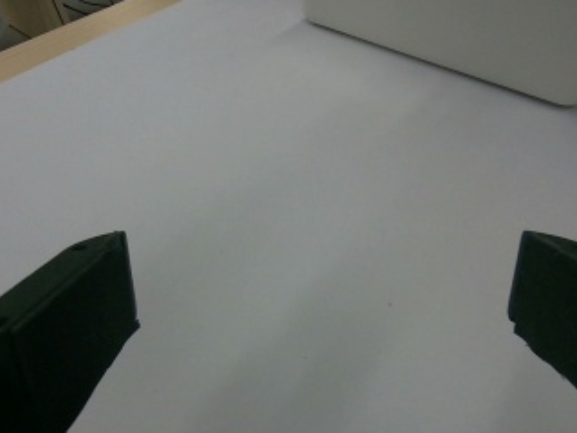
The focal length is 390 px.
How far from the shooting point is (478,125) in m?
0.297

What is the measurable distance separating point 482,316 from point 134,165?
0.757ft

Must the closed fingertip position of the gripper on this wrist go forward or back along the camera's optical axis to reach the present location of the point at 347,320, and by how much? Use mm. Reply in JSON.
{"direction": "forward", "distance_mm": 83}

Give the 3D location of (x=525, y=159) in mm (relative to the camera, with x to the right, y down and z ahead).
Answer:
(167, -40, 273)

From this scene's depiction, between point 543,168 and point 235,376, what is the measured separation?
0.797ft

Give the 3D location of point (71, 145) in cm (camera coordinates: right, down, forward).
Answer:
(-15.5, -5.1, 27.8)

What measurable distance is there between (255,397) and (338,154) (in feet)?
0.552

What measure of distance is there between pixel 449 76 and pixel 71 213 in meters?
0.314

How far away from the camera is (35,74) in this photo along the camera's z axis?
0.335 m

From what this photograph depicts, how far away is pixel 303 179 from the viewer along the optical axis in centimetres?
25.9

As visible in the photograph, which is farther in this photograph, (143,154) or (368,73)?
(368,73)

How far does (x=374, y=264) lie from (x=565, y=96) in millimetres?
216

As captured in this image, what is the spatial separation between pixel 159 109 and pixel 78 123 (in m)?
0.060

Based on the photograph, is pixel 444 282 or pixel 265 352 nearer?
pixel 265 352

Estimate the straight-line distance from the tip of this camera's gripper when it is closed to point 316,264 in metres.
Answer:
0.106

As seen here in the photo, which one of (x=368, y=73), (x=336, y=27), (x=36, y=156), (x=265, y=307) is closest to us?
(x=265, y=307)

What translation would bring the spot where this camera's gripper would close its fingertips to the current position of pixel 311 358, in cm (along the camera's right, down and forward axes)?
(0.0, 5.9, 7.0)

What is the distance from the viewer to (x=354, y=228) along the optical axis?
0.766ft

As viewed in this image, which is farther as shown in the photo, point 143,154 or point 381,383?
point 143,154

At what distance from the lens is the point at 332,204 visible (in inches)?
9.65

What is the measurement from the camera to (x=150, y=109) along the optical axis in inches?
12.05

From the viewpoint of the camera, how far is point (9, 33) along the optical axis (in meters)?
1.800

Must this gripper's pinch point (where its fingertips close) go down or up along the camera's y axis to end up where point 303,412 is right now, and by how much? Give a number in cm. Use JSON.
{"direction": "down", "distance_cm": 7.7}

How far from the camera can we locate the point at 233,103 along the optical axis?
312 millimetres

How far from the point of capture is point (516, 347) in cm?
18.8

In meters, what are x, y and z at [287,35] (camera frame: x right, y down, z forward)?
(-0.001, -0.178, 0.384)

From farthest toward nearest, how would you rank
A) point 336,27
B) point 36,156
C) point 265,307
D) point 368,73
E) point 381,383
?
point 336,27, point 368,73, point 36,156, point 265,307, point 381,383
